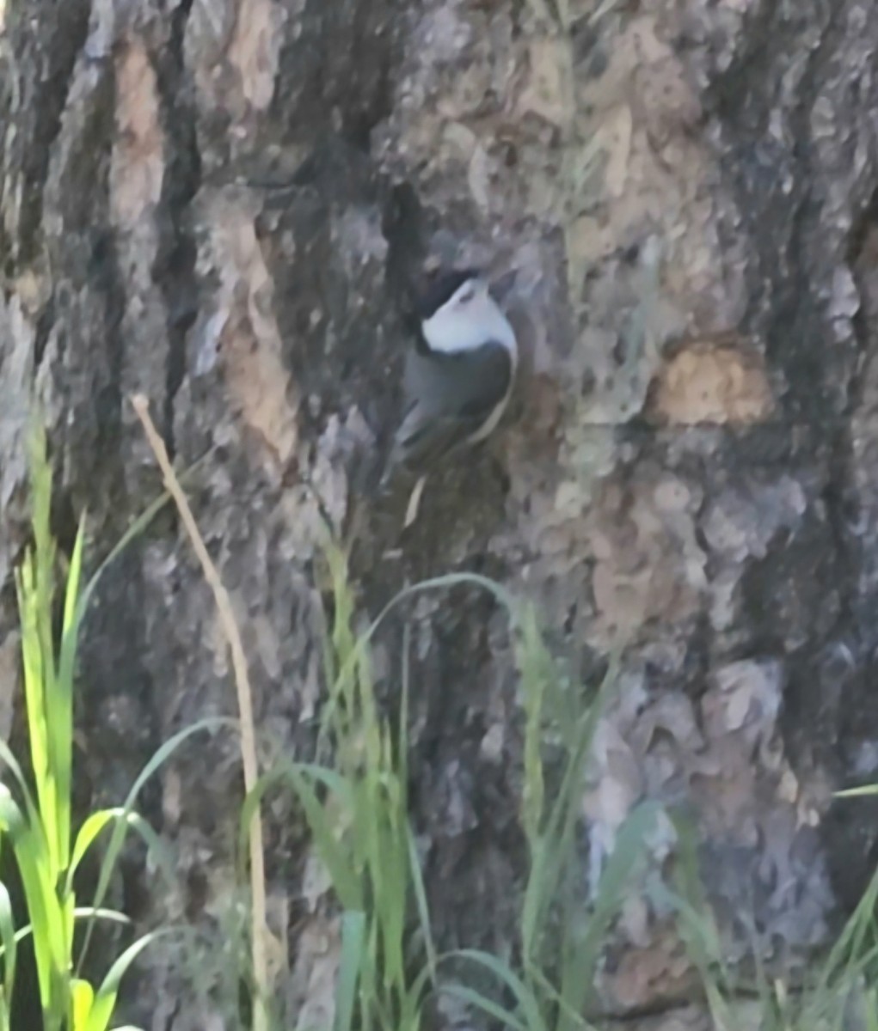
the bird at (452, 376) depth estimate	88.2 cm.
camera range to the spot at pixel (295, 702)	90.9 cm.
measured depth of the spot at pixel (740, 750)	91.4 cm.
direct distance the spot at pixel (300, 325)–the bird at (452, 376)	7.2 cm.
